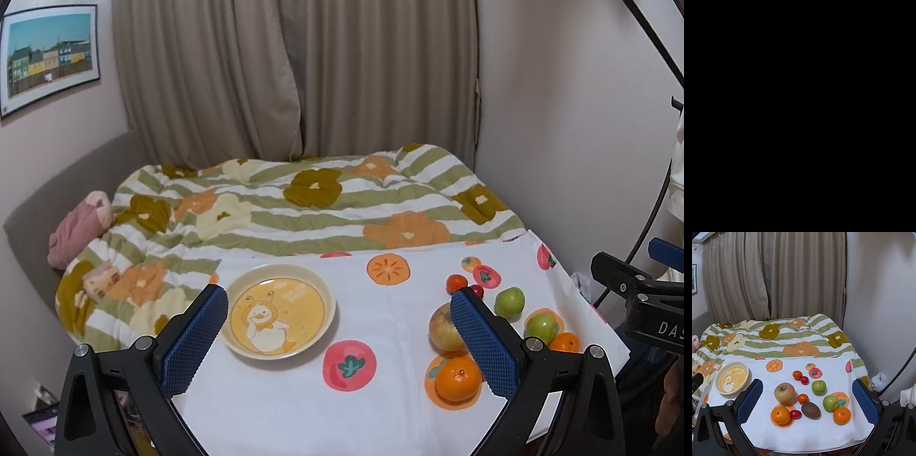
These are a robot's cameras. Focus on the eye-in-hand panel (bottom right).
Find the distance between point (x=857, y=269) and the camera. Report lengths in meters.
roughly 0.849 meters
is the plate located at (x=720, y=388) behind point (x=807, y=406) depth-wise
yes
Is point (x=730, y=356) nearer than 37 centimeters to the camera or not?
no
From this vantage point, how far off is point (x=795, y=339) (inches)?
roughly 37.6 inches
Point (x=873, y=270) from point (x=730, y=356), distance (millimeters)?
roughly 1534 millimeters
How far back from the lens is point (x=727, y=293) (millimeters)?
roughly 1155 millimeters
